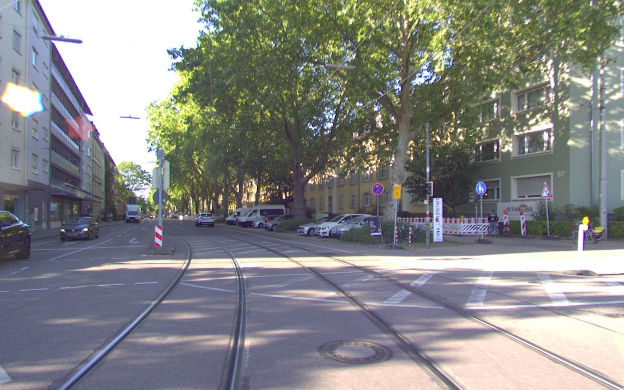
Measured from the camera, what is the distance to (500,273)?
35.1 feet

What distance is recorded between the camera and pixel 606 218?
21.5 meters

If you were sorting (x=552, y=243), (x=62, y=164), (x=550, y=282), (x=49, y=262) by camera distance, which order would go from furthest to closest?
(x=62, y=164)
(x=552, y=243)
(x=49, y=262)
(x=550, y=282)

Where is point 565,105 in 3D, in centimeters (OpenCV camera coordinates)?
(1509, -516, 2557)

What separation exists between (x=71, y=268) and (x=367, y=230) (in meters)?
14.2

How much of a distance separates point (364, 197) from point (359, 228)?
25.7 m

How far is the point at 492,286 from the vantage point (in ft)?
28.2

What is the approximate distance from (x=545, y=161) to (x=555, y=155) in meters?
0.74

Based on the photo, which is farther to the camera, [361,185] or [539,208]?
[361,185]

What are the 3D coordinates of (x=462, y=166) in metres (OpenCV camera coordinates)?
(10.29, -1.92, 28.97)

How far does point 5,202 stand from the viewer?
27069mm

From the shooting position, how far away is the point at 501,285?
8.90 metres

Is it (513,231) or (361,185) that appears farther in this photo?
(361,185)

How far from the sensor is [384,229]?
22105 mm

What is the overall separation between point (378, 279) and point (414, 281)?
85 cm

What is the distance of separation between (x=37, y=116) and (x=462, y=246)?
1347 inches

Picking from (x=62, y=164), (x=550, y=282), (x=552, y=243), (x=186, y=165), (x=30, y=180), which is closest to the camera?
(x=550, y=282)

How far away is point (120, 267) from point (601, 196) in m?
26.0

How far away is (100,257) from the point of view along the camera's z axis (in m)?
15.8

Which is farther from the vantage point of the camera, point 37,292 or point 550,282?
point 550,282

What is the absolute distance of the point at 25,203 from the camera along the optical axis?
2977cm

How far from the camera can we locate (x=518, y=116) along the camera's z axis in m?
28.7

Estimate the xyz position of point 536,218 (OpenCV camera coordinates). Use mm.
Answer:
(12820, 1329, 24217)
